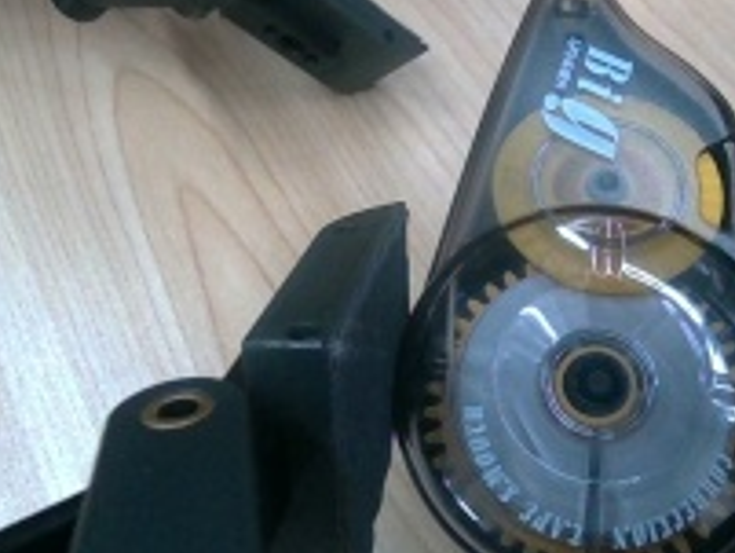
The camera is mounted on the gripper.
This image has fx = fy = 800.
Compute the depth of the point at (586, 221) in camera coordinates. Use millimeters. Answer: 86 mm, roughly.
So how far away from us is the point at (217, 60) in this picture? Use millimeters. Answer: The depth is 203 mm.
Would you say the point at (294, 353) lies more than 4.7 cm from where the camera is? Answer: yes
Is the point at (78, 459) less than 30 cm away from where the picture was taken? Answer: yes
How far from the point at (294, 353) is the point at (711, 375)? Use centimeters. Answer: Around 4.3 cm.
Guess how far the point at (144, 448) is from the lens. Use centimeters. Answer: Roughly 6.8 cm from the viewpoint.
